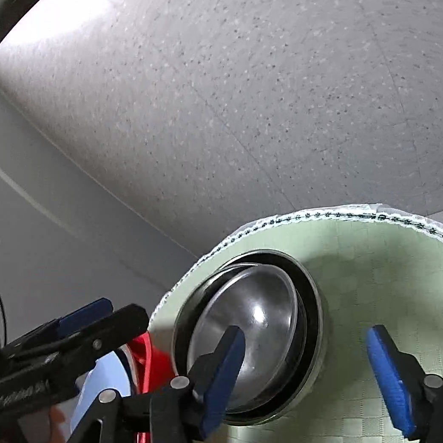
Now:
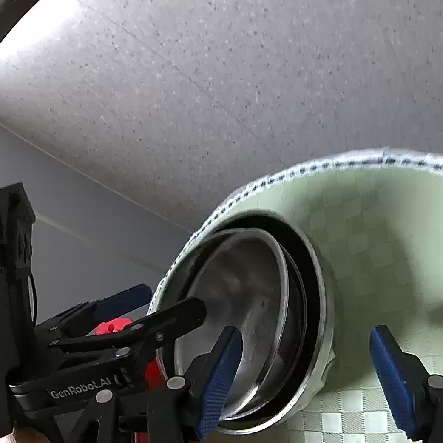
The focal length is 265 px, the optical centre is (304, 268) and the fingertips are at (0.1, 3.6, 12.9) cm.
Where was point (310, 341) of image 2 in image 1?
[308, 355]
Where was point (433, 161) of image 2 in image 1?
[416, 221]
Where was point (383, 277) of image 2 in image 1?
[365, 312]
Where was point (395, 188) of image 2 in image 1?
[383, 240]
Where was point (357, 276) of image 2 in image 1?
[344, 310]
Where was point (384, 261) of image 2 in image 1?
[367, 299]
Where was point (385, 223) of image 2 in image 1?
[373, 268]
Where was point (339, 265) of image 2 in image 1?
[331, 298]
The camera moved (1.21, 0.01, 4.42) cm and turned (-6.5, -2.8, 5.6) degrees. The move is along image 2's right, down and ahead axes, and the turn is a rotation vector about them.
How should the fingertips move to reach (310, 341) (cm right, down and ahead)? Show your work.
Match in image 1: (308, 355)
Lens distortion: small
Corrected for the turn = (308, 355) rotated by (6.5, 2.8, -5.6) degrees = (327, 322)
Disparity in y = 322 - 341 = -19 px
Pixels from centre = 322 - 268 = 54 px
Depth = (focal length * move down - pixels from centre * move ahead) / disparity = (265 * 0.01 - 54 * 4.42) / (-19) = (2.65 - 238.68) / (-19) = -236.03 / (-19) = 12.4 cm
Right of the camera = (x - centre x) * depth / focal length = (310 - 304) * 12.4 / 265 = 0.3 cm
Down from the camera = (y - centre y) * depth / focal length = (341 - 268) * 12.4 / 265 = 3.4 cm
From the fingertips = (right, down, depth) - fingertips = (0.3, 3.4, 12.4) - (0.1, 3.6, 12.9) = (0.2, -0.2, -0.5) cm
Between the fingers? yes
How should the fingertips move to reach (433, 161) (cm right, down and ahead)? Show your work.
Match in image 1: (416, 221)
Lens distortion: too large to triangulate
Estimated depth ~ 17.0 cm
Right of the camera ~ 9.7 cm
Down from the camera ~ -8.1 cm
From the fingertips = (right, down, depth) - fingertips = (9.7, -8.1, 17.0) - (0.1, 3.6, 12.9) = (9.6, -11.7, 4.1) cm
Between the fingers? no
